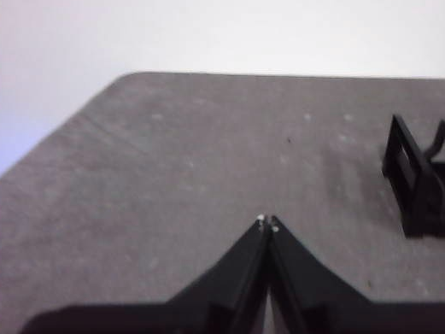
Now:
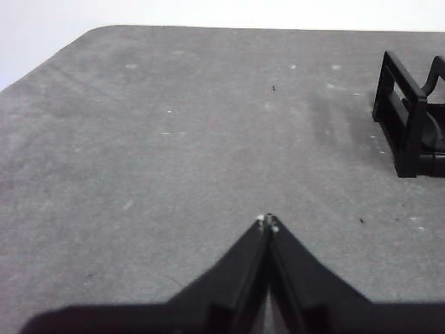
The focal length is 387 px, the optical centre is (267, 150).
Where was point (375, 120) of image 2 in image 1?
[384, 175]
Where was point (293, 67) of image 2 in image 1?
[307, 116]
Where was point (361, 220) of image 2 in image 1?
[369, 283]
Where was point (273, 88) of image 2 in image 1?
[288, 140]
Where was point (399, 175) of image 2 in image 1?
[406, 236]
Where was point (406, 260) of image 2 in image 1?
hidden
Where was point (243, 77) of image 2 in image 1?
[260, 128]
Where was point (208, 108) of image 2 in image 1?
[227, 162]
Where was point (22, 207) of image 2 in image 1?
[59, 263]
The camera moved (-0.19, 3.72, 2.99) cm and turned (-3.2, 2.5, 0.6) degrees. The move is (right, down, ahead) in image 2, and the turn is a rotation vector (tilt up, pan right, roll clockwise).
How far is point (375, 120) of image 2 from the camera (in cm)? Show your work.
Same point in image 1: (384, 175)
Lens distortion: small
With the camera's turn undone = (384, 175) rotated by (3.2, -2.5, -0.6) degrees = (366, 152)
Parallax in y = 152 − 120 = 32 px
Pixels from centre = 152 − 150 = 2 px
Depth = (focal length × move down − pixels from centre × move ahead) ÷ parallax = (387 × 3.72 − 2 × 2.99) ÷ 32 = (1439.64 − 5.98) ÷ 32 = 1433.66 ÷ 32 = 44.8 cm
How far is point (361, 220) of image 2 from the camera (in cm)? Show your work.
Same point in image 1: (369, 283)
Lens distortion: small
With the camera's turn undone = (369, 283) rotated by (3.2, -2.5, -0.6) degrees = (351, 257)
Parallax in y = 257 − 220 = 37 px
Pixels from centre = 257 − 150 = 107 px
Depth = (focal length × move down − pixels from centre × move ahead) ÷ parallax = (387 × 3.72 − 107 × 2.99) ÷ 37 = (1439.64 − 319.93) ÷ 37 = 1119.71 ÷ 37 = 30.3 cm
